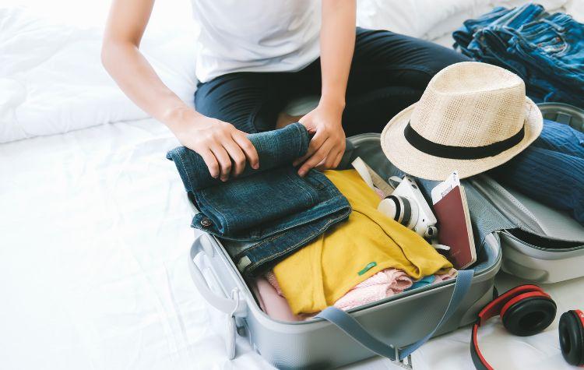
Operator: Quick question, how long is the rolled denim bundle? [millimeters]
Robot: Around 202 millimeters.
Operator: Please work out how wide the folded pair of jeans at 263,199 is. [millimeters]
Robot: Around 234 millimeters.
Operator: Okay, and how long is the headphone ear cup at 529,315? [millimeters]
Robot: Around 78 millimeters.
